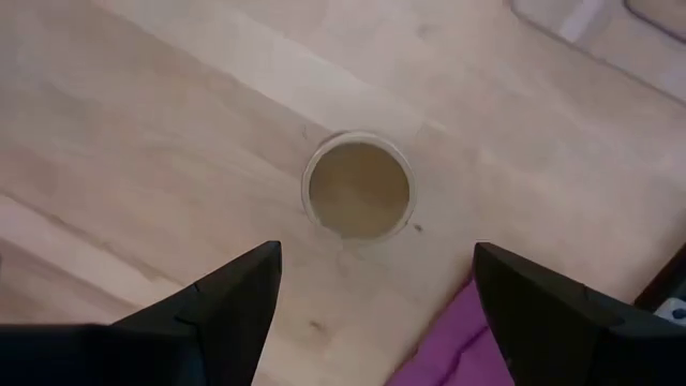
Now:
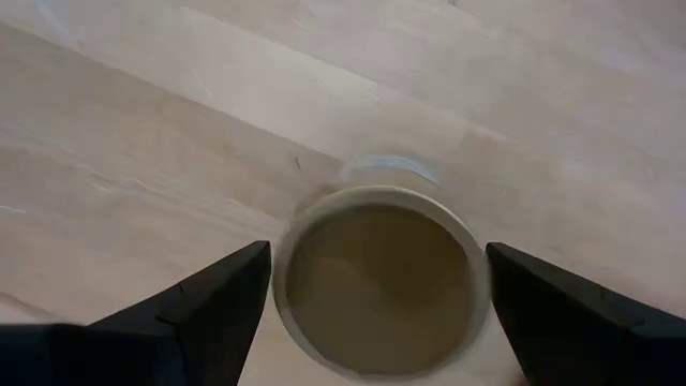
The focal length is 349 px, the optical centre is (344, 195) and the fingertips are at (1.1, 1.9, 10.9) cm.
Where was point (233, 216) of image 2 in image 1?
[252, 167]
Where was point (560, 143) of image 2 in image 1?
[482, 138]
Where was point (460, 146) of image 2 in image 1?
[417, 132]
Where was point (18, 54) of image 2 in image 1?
[101, 28]
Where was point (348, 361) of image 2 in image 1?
[337, 229]
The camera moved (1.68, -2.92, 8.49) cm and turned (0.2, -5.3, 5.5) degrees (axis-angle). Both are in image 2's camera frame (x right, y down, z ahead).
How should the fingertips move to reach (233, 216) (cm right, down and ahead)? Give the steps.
Match in image 1: (252, 167)
Lens distortion: small
Without the rotation = (252, 167) rotated by (-0.2, 5.3, -5.5) degrees = (284, 176)
Disparity in x = 284 - 233 = 51 px
Pixels from centre = 284 - 344 = -60 px
Depth = (focal length * move right - pixels from centre * move ahead) / disparity = (349 * 1.68 - (-60) * 8.49) / 51 = (586.32 - (-509.4)) / 51 = 1095.72 / 51 = 21.5 cm
Right of the camera = (x - centre x) * depth / focal length = (233 - 344) * 21.5 / 349 = -6.8 cm
Down from the camera = (y - centre y) * depth / focal length = (216 - 195) * 21.5 / 349 = 1.3 cm
Offset = (right, down, depth) - fingertips = (-6.8, 1.3, 21.5) - (1.1, 1.9, 10.9) = (-7.9, -0.6, 10.6) cm
Would the fingertips close on that exact spot? no
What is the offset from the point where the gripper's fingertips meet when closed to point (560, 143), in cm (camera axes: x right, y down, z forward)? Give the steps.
Match in image 1: (482, 138)
Lens distortion: small
Without the rotation = (482, 138) rotated by (-0.2, 5.3, -5.5) degrees = (514, 122)
Disparity in x = 514 - 560 = -46 px
Pixels from centre = 514 - 344 = 170 px
Depth = (focal length * move right - pixels from centre * move ahead) / disparity = (349 * 1.68 - 170 * 8.49) / (-46) = (586.32 - 1443.3) / (-46) = -856.98 / (-46) = 18.6 cm
Right of the camera = (x - centre x) * depth / focal length = (560 - 344) * 18.6 / 349 = 11.5 cm
Down from the camera = (y - centre y) * depth / focal length = (143 - 195) * 18.6 / 349 = -2.8 cm
Offset = (right, down, depth) - fingertips = (11.5, -2.8, 18.6) - (1.1, 1.9, 10.9) = (10.4, -4.7, 7.7) cm
Would the fingertips close on that exact spot? no
